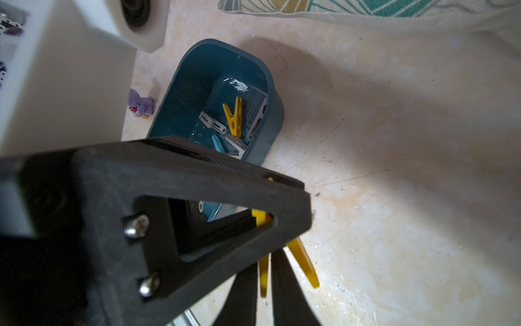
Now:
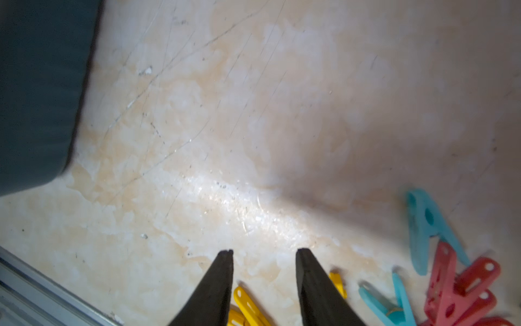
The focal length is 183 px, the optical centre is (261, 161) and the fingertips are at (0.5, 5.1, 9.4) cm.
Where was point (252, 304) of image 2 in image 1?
out of view
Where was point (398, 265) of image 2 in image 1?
out of view
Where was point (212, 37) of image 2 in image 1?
[352, 177]
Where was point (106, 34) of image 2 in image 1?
[272, 154]
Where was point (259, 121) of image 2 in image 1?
[385, 249]
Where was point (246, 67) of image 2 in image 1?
[378, 204]
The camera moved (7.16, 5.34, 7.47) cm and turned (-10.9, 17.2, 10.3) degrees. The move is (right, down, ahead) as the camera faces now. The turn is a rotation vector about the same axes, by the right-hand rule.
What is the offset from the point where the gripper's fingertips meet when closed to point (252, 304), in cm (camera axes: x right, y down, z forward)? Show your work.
Match in image 1: out of view, so can't triangulate
Estimated depth: about 16.1 cm
Right of the camera: about -0.8 cm
Down from the camera: about 11.8 cm
From the fingertips = (right, down, depth) - fingertips = (-0.8, 11.8, 16.1) - (0.5, 5.1, 9.4) = (-1.3, 6.7, 6.7) cm
Would the fingertips close on that exact spot? no
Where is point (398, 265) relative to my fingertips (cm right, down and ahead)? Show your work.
Match in image 1: out of view, so can't triangulate
Estimated depth: about 13.7 cm
Right of the camera: about 10.3 cm
Down from the camera: about 7.3 cm
From the fingertips = (right, down, depth) - fingertips = (10.3, 7.3, 13.7) - (0.5, 5.1, 9.4) = (9.8, 2.2, 4.3) cm
Would the fingertips close on that exact spot? no
